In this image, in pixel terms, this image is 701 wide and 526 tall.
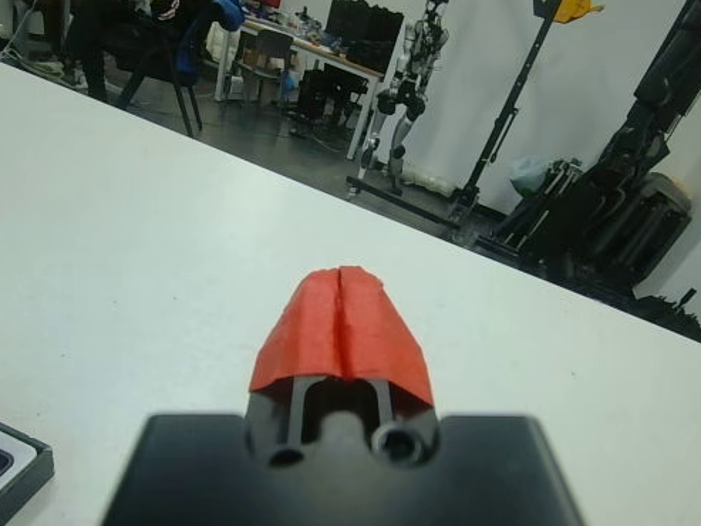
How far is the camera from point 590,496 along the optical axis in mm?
277

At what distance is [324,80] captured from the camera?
11.636ft

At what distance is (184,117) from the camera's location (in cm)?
261.7

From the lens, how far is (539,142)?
2904 millimetres

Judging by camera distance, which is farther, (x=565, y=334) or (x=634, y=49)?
(x=634, y=49)

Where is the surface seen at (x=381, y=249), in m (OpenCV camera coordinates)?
(0.037, -0.015, 0.518)

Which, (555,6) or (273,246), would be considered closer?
(273,246)

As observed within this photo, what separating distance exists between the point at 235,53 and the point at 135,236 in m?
3.35

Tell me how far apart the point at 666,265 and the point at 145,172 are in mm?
2862

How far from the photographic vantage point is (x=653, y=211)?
7.718 ft

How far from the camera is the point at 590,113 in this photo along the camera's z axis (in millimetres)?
2757

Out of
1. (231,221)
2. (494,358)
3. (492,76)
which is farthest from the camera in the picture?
(492,76)

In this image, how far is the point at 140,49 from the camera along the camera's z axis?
2.40 m

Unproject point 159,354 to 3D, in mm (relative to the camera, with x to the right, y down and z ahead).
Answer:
(-124, 60, 268)

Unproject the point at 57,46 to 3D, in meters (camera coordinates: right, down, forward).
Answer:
(-1.958, -1.442, 2.935)

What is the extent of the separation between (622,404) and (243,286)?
36.4 centimetres

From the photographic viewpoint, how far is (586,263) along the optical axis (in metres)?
2.26

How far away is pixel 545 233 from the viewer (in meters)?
1.83

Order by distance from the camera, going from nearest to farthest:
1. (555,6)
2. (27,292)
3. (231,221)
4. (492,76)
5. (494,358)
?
(27,292) < (494,358) < (231,221) < (555,6) < (492,76)

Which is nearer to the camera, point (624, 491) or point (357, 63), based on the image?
point (624, 491)

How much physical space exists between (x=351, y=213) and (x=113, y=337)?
376 millimetres

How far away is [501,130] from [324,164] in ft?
3.82

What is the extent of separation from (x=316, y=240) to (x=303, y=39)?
310.9 cm
